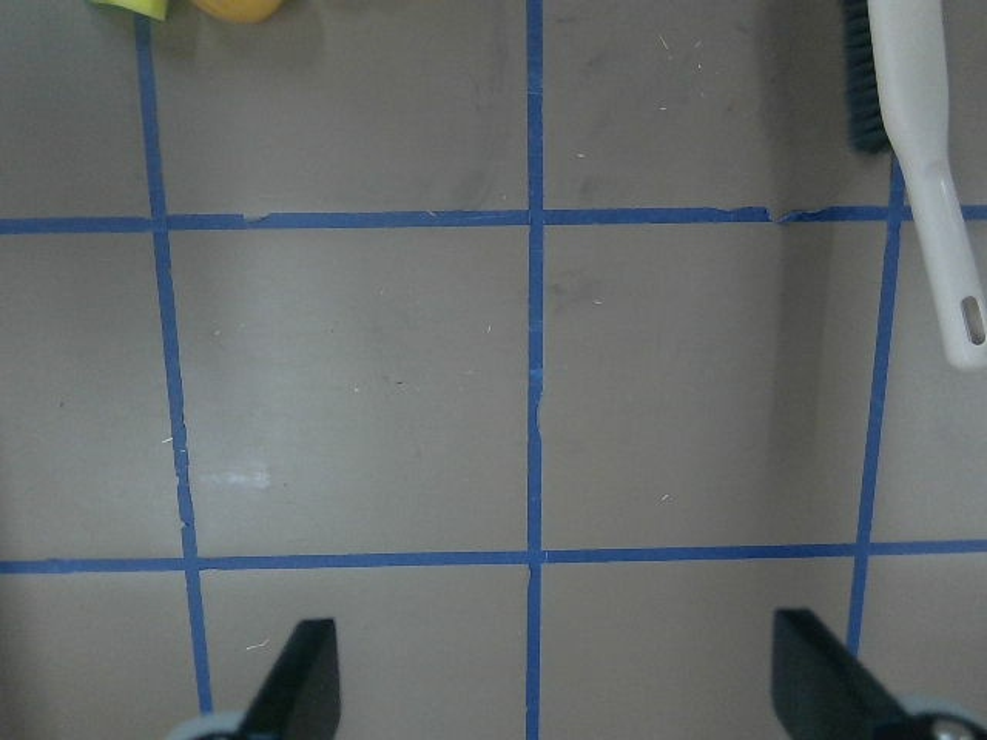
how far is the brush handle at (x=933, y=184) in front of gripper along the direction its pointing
Estimated 0.260 m.
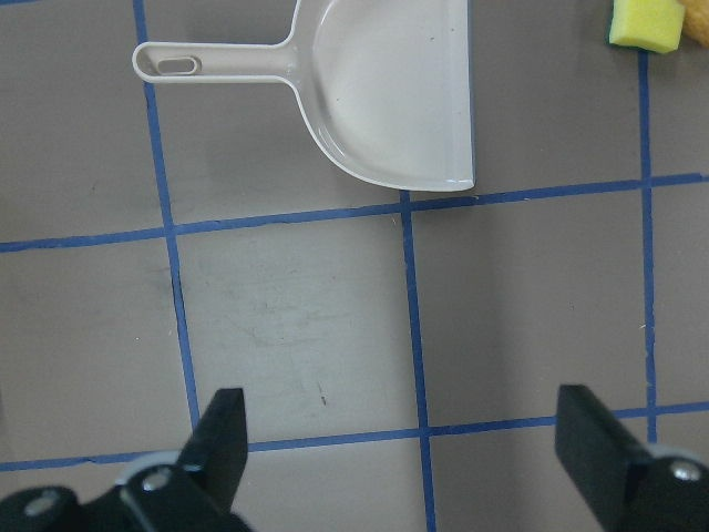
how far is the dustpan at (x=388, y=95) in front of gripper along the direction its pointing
Estimated 0.372 m.
